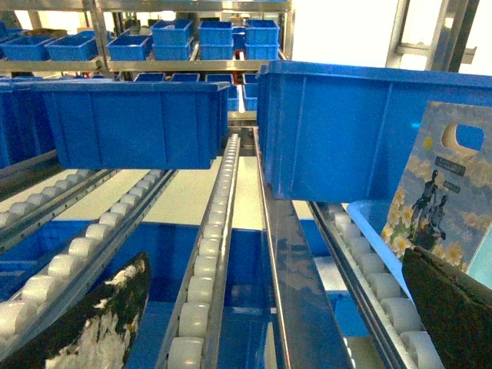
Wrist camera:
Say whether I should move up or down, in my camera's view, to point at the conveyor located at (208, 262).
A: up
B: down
B: down
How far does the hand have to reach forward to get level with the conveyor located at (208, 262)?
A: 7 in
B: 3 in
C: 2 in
A: 7 in
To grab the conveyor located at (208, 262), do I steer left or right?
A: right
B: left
B: left
